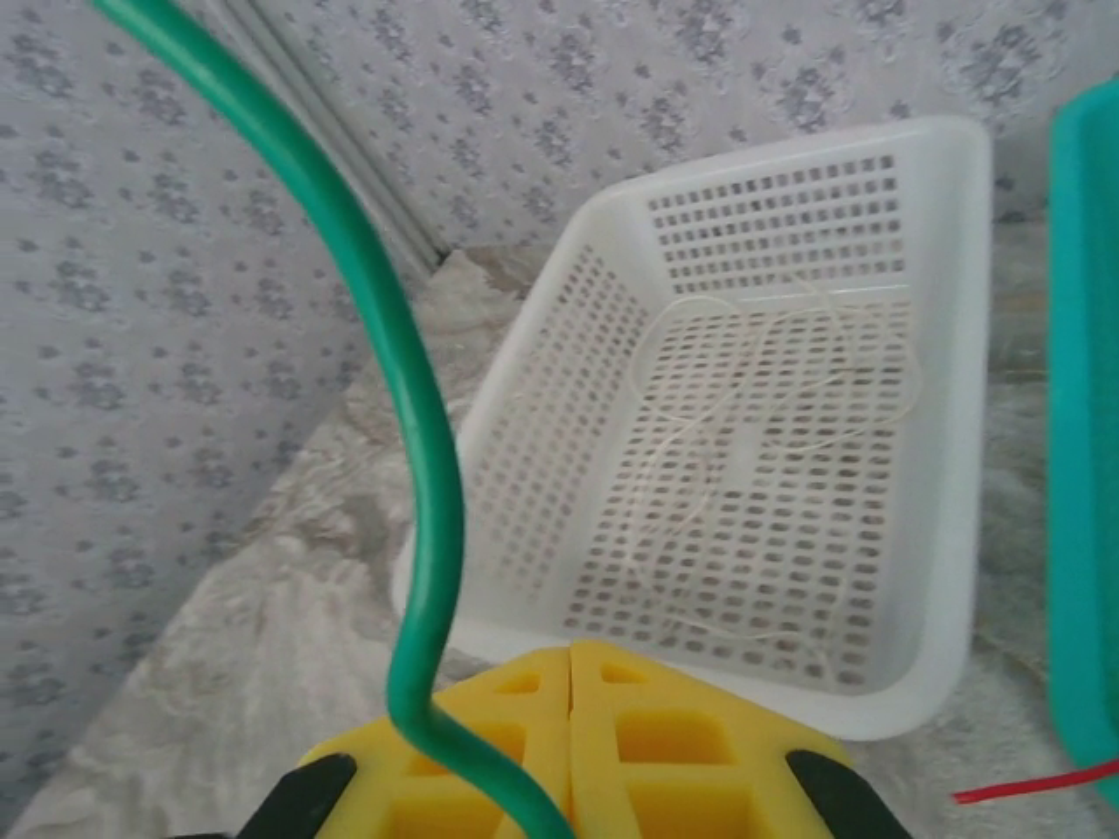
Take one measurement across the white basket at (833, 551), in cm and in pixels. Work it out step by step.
True span ≈ 26.3 cm
Edges: (472, 408), (980, 431)
Span in pixels = √((980 − 472)² + (431 − 408)²) = 509 px
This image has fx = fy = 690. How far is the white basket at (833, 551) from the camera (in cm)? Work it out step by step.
Distance = focal length × true span ÷ span in pixels = 690 × 26.3 ÷ 509 = 35.7 cm
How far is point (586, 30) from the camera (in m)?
0.510
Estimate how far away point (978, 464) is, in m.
0.252
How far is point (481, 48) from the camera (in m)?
0.569
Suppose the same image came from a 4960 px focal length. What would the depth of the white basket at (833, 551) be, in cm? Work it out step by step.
Distance = focal length × true span ÷ span in pixels = 4960 × 26.3 ÷ 509 = 256.3 cm
